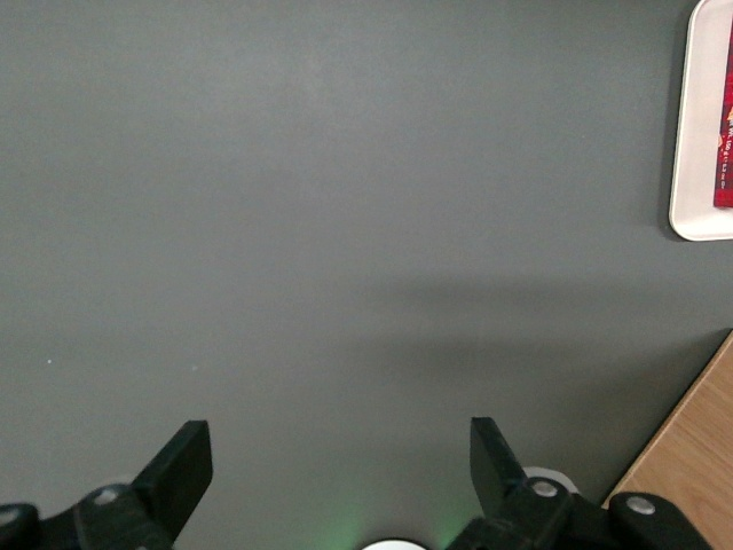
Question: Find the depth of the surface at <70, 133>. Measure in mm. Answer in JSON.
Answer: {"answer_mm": 528}

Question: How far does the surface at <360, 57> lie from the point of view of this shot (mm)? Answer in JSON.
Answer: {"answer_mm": 494}

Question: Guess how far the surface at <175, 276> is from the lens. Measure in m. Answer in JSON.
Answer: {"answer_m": 0.567}

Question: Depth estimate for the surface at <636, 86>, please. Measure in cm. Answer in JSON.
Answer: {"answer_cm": 48.9}

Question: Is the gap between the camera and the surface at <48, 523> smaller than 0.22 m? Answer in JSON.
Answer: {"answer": true}

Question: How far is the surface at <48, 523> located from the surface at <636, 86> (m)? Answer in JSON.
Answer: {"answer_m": 0.599}

